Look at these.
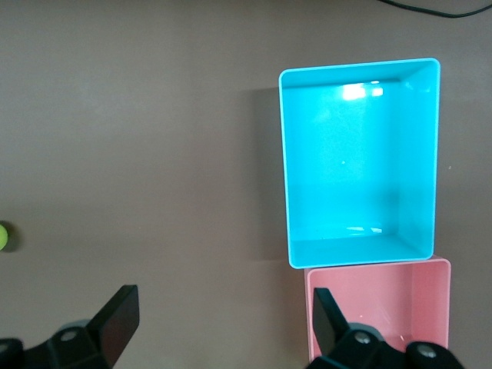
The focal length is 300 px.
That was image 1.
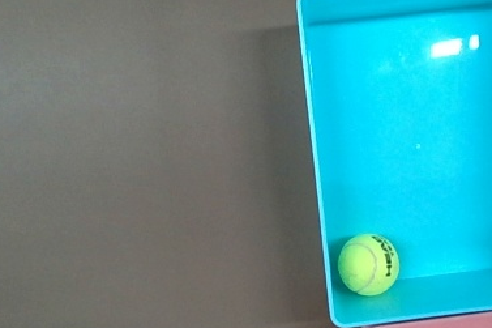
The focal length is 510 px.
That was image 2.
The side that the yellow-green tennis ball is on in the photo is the right.
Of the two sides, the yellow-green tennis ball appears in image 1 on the left.
